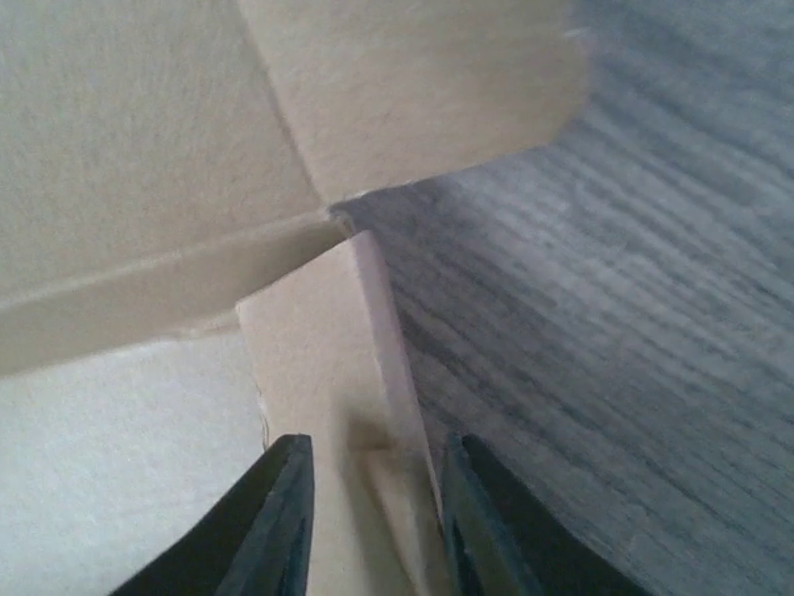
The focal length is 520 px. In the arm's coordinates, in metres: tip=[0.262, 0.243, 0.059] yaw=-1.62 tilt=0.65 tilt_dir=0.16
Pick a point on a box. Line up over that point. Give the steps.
Box: pixel (165, 305)
Going straight down, the gripper lands at: (381, 461)
Gap right in the picture ≈ -0.076 m
Gap up in the picture ≈ 0.039 m
Picture right, in the arm's axes = (cos(yaw), sin(yaw)) = (cos(-1.62), sin(-1.62)) = (-0.049, -0.999)
Picture up, in the arm's axes = (-sin(yaw), cos(yaw)) = (0.999, -0.049)
Move = gap right × picture right + gap up × picture up = -0.076 × (-0.049, -0.999) + 0.039 × (0.999, -0.049) = (0.043, 0.074) m
Goal = tip + move = (0.262, 0.243) + (0.043, 0.074) = (0.305, 0.317) m
Distance to move = √(0.043² + 0.074²) = 0.086 m
Lined up before the move (within 0.02 m)? 0.086 ≥ 0.02, so no
